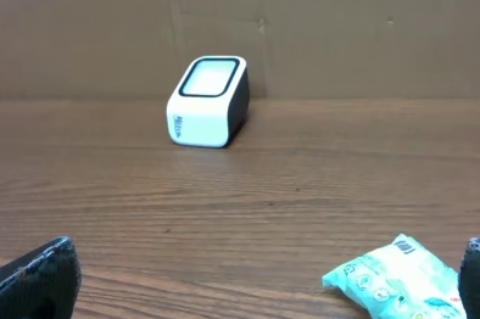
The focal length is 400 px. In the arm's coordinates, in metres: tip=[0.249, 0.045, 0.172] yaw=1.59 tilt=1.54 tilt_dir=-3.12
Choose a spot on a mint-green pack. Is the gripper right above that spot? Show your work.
Mint-green pack: at (398, 284)
Spot straight below the gripper: below the picture
Gap right in the picture ≈ 0.072 m
Gap up in the picture ≈ 0.115 m
Picture right, in the arm's axes = (cos(yaw), sin(yaw)) = (cos(1.59), sin(1.59)) = (-0.019, 1.000)
Picture up, in the arm's axes = (-sin(yaw), cos(yaw)) = (-1.000, -0.019)
Move = gap right * picture right + gap up * picture up = 0.072 * (-0.019, 1.000) + 0.115 * (-1.000, -0.019) = (-0.116, 0.070) m
Goal = tip + move = (0.249, 0.045) + (-0.116, 0.070) = (0.133, 0.115) m
Length of the move = sqrt((-0.116)^2 + 0.070^2) = 0.135 m
Lined up (within 0.02 m)? 0.135 >= 0.02, so no
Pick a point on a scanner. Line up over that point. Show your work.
Scanner: at (208, 101)
Spot straight below the gripper: below the picture
Gap right in the picture ≈ -0.090 m
Gap up in the picture ≈ 0.397 m
Picture right, in the arm's axes = (cos(yaw), sin(yaw)) = (cos(1.59), sin(1.59)) = (-0.019, 1.000)
Picture up, in the arm's axes = (-sin(yaw), cos(yaw)) = (-1.000, -0.019)
Move = gap right * picture right + gap up * picture up = -0.090 * (-0.019, 1.000) + 0.397 * (-1.000, -0.019) = (-0.395, -0.098) m
Goal = tip + move = (0.249, 0.045) + (-0.395, -0.098) = (-0.146, -0.053) m
Length of the move = sqrt((-0.395)^2 + (-0.098)^2) = 0.407 m
Already lined up (within 0.02 m)? 0.407 >= 0.02, so no
